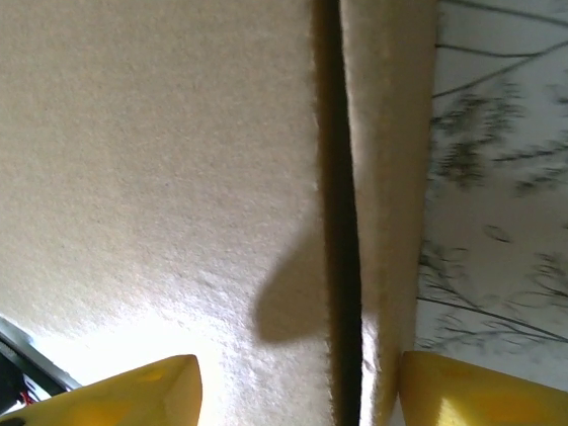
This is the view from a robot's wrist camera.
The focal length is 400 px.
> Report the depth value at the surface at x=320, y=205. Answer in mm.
roughly 82 millimeters
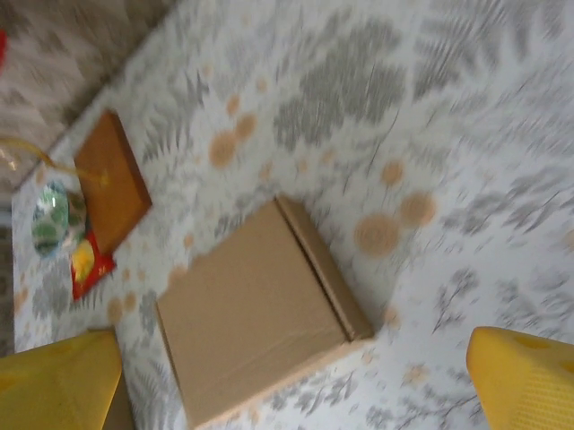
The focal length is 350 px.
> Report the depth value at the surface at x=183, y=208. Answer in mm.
roughly 449 millimeters
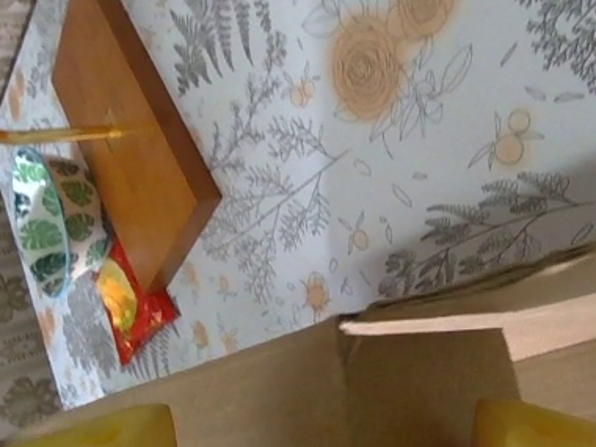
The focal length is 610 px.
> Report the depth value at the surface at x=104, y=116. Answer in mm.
roughly 443 millimeters
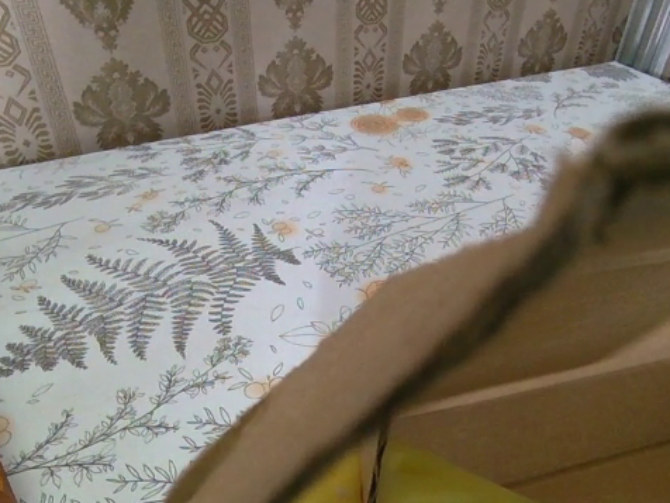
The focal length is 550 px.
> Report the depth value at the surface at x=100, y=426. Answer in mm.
roughly 226 millimeters
